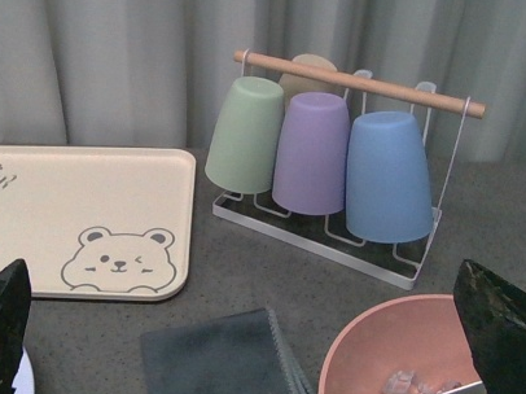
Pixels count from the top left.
[request] The blue cup at (389,209) would fall on which page of a book spread, left or right, if the image is printed mirrored?
[reply] left
[request] Always grabbing the rightmost remaining item in view, which of the blue cup at (389,209) or the purple cup at (308,179) gets picked second?
[reply] the purple cup
